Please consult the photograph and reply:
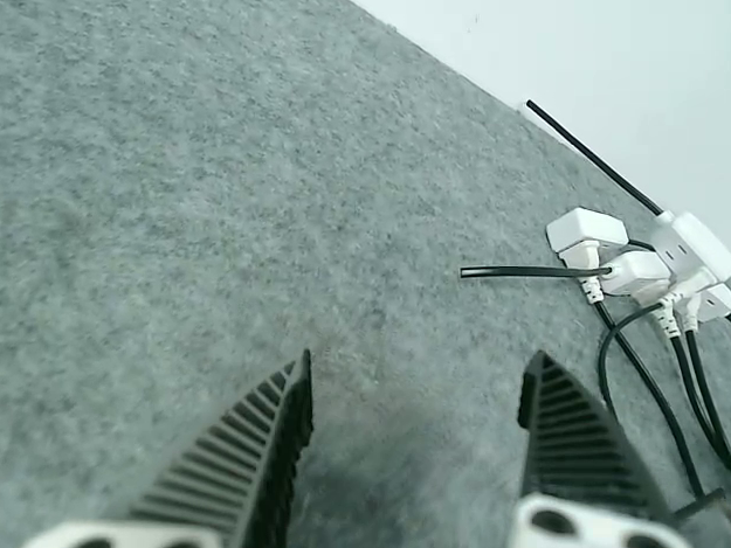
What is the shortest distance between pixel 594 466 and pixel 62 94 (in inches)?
9.53

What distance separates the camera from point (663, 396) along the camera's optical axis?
0.325m

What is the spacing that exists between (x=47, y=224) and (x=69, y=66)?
3.47 inches

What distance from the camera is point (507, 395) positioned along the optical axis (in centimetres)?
26.3

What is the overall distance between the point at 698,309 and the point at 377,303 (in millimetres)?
289

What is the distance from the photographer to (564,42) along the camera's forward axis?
407 millimetres

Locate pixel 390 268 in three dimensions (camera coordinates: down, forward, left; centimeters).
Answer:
(-0.3, 27.0, -1.3)

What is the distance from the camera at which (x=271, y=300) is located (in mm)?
223

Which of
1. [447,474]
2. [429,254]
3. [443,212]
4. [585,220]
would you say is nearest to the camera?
[447,474]

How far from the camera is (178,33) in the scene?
284 millimetres

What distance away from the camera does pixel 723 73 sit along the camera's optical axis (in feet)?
1.328

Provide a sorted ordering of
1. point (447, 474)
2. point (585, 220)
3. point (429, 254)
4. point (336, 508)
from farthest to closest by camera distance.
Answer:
1. point (585, 220)
2. point (429, 254)
3. point (447, 474)
4. point (336, 508)

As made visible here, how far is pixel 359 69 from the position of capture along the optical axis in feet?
1.176

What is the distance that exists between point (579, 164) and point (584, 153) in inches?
0.52

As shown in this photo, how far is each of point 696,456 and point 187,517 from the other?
33.9 cm

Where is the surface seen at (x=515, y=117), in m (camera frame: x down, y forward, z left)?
(-0.131, 0.443, -0.126)

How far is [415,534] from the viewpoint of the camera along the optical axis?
20.0 cm

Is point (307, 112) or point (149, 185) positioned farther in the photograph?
point (307, 112)

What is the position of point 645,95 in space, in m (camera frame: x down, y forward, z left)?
(-0.144, 0.426, -0.225)

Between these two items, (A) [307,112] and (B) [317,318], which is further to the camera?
(A) [307,112]

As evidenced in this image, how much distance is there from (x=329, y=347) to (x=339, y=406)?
0.026 meters

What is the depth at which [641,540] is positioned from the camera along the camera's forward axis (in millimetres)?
74
